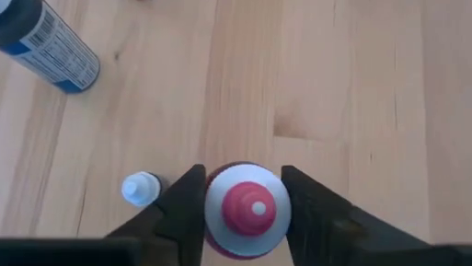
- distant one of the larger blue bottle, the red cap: the larger blue bottle
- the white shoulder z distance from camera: 9 centimetres
